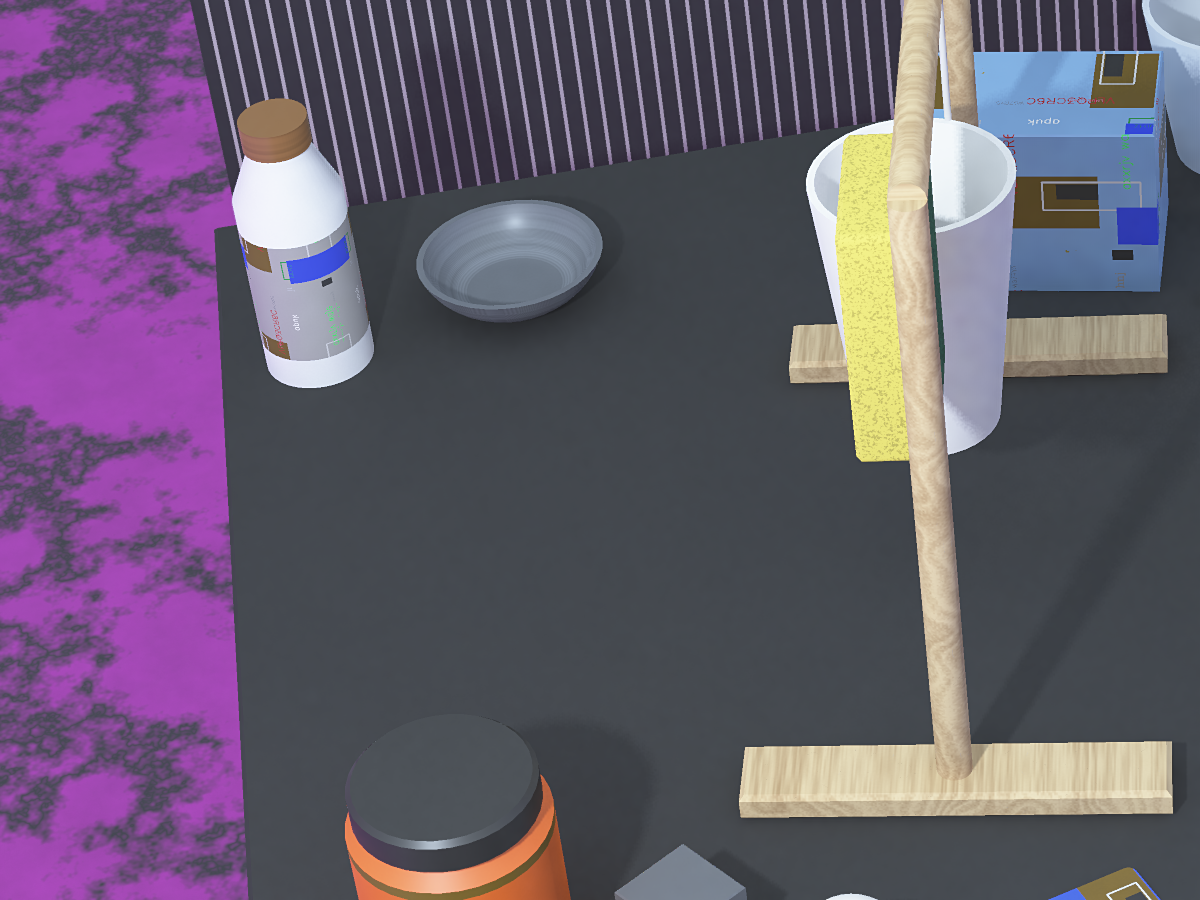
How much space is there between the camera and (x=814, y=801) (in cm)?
141.3

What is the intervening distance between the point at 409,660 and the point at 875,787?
0.696ft

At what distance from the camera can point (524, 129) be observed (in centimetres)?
207.1

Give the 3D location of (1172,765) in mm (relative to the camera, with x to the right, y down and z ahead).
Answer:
(214, 118, 1420)

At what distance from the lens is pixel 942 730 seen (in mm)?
1396

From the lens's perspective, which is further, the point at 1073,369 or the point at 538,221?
the point at 538,221

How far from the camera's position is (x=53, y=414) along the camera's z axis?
315.2cm

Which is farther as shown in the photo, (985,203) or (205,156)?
(205,156)

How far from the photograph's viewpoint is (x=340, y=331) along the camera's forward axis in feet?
5.438

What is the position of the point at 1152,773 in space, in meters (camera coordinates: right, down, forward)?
(0.204, 0.119, 1.400)

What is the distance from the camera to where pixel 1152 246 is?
1.637 m

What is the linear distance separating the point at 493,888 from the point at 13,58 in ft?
7.931

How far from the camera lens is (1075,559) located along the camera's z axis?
1.519m

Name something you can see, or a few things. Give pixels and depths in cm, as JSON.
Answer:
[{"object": "jar", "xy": [453, 815], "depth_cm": 130.5}, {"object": "bowl", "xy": [510, 259], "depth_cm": 172.3}]

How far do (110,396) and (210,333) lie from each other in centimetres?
10.9

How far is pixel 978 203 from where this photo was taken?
1478 millimetres

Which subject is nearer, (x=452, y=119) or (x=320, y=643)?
(x=320, y=643)

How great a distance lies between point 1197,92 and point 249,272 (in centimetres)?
42.5
